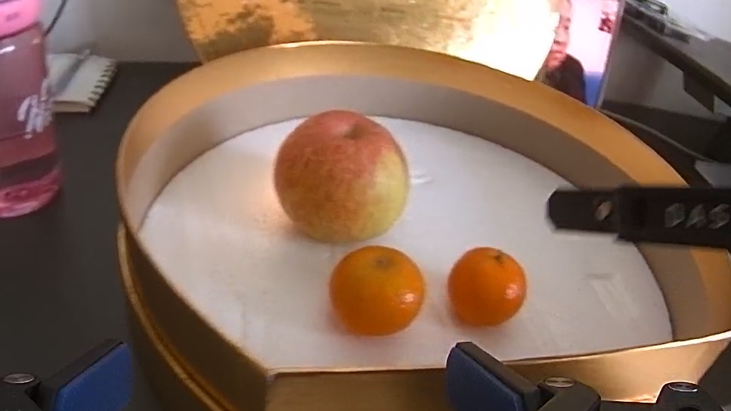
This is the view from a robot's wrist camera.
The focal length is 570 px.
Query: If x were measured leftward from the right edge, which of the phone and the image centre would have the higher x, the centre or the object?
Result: the centre
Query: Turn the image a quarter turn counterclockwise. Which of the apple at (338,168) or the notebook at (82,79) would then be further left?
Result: the notebook
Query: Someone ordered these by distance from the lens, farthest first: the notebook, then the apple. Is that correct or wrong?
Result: correct
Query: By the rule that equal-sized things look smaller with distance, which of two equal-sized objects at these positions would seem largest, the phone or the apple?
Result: the apple
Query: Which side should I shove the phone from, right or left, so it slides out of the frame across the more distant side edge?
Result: right
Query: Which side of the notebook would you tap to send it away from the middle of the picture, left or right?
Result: right
